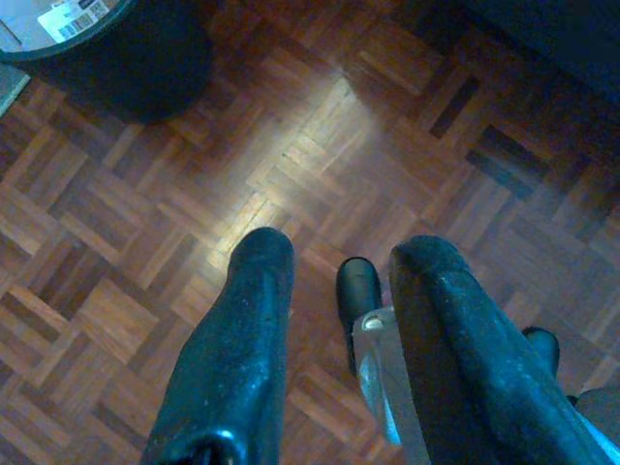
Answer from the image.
Q: Estimate how far from the lens pixel (116, 123) is. A rough figure will do.
A: 684 mm.
Q: Estimate how far from the lens pixel (615, 294) is. A rough figure will do.
A: 627 mm.
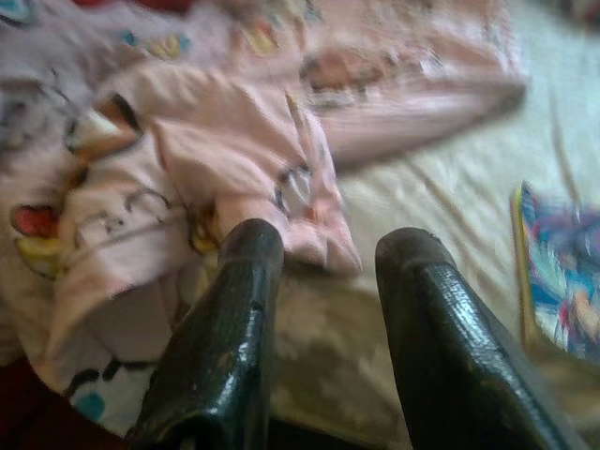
Q: Estimate how far from the lens pixel (399, 63) is. A rough figure will do.
A: 656 mm.
Q: Estimate how far from the lens pixel (457, 323) is. A rough figure will do.
A: 61 mm.
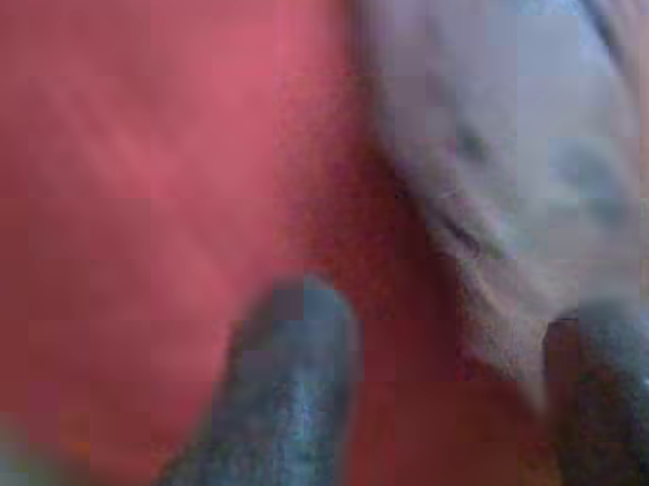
Q: Estimate how far from the lens pixel (209, 254) is. A rough figure will do.
A: 395 mm.
Q: Estimate how far from the lens pixel (105, 122) is. A rough figure will do.
A: 299 mm.
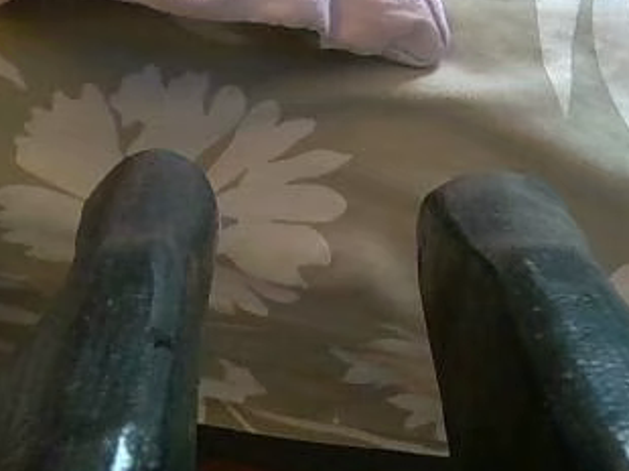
Q: Estimate how far from the lens pixel (343, 116) is. A rough figure will do.
A: 241 mm.
Q: Estimate how far from the lens pixel (299, 394) is. A rough figure will do.
A: 362 mm.
